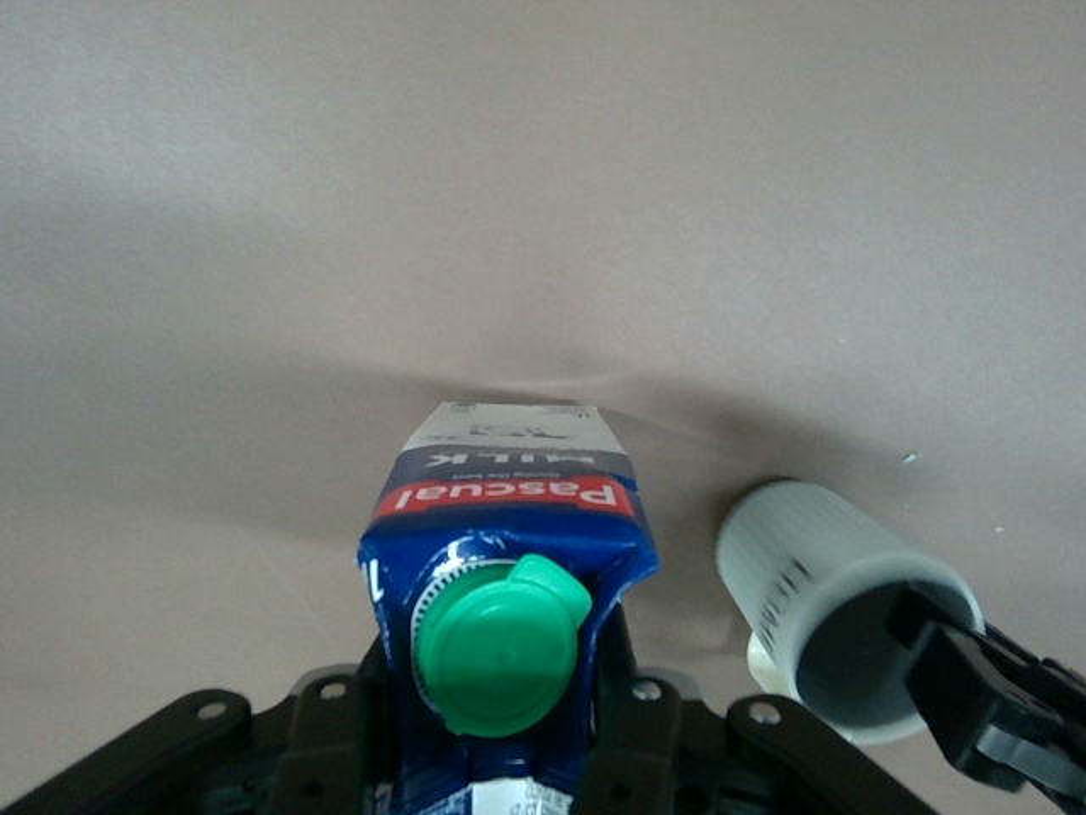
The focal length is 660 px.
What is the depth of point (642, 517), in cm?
13.8
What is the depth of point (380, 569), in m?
0.121
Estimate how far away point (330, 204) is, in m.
0.294
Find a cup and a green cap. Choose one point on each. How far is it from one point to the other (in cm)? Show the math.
Cup: at (817, 576), depth: about 24.4 cm
Green cap: at (496, 640), depth: about 11.8 cm
Gap across the image: about 11.1 cm
Depth gap = 24.4 - 11.8 = 12.6 cm
Straight-line distance = sqrt(gap across the image^2 + depth gap^2) = sqrt(11.1^2 + 12.6^2) = 16.8 cm
